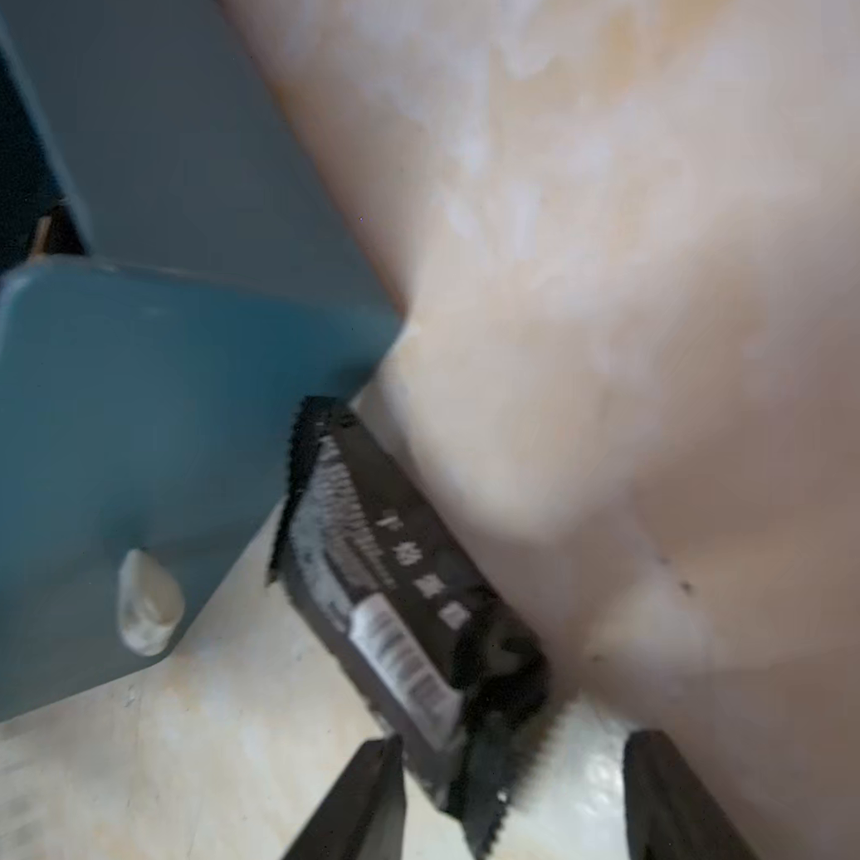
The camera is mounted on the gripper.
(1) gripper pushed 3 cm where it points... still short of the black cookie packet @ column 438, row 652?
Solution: No.
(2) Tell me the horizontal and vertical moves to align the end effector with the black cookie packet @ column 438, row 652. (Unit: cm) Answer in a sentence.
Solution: You point straight at the black cookie packet @ column 438, row 652 after moving 1.3 cm left and 1.2 cm up.
